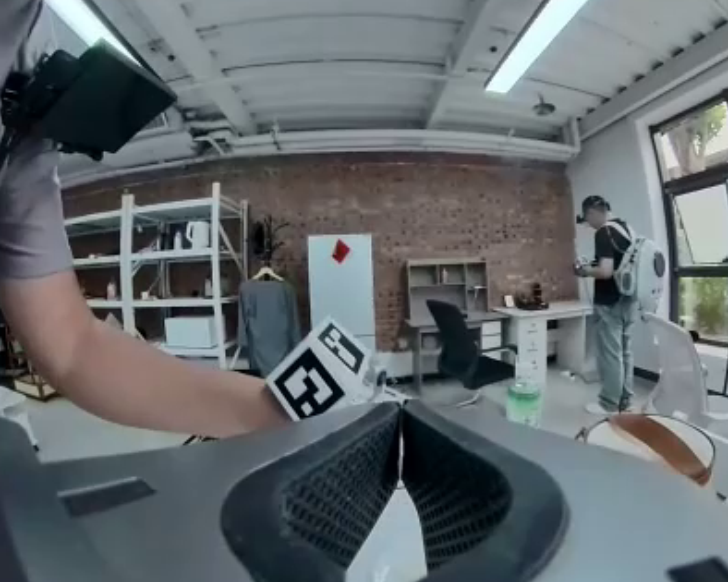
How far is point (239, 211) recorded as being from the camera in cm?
277.7

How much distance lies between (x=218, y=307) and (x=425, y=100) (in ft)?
8.964

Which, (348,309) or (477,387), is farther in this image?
(348,309)

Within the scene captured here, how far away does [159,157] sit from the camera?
270.0 centimetres

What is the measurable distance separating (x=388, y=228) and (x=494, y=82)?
5.626ft

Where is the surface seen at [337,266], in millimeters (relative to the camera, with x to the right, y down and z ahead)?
(-222, -195, 2314)

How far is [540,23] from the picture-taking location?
0.957 meters

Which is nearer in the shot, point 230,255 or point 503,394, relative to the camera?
point 503,394

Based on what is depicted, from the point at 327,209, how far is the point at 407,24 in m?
1.866

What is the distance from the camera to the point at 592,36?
1.186 meters

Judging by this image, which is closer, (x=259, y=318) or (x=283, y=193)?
(x=259, y=318)

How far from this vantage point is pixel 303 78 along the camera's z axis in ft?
6.813

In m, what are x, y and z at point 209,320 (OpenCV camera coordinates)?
(-1.334, 0.266, 2.330)

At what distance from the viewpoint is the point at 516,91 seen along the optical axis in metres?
2.081

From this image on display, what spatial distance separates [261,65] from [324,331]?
8.470ft

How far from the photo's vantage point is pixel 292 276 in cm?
294.2

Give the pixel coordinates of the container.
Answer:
(667, 448)

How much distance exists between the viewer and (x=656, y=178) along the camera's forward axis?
175.4 cm
